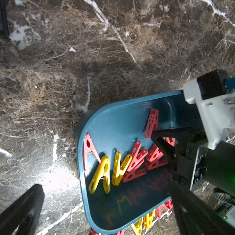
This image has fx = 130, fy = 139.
Along the approach axis only, how far from the fingertips to the red clothespin at <151, 124>? Measure in m.
0.163 m.
how far left-right is the red clothespin at <151, 124> relative to the hand
Measure in m.
0.091 m right.
